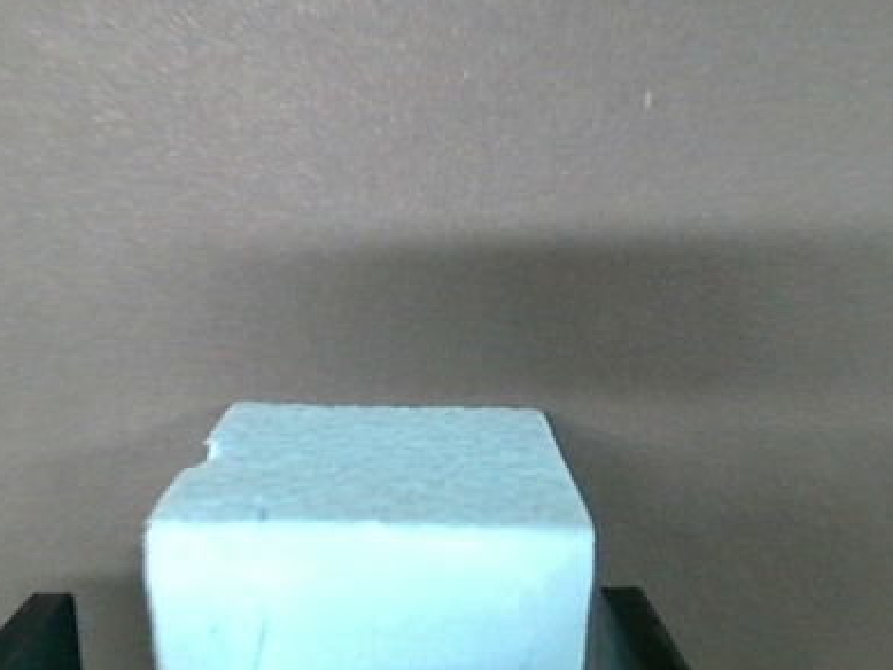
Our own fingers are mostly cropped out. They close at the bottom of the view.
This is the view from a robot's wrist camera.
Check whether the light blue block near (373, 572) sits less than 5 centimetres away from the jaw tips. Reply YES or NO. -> NO
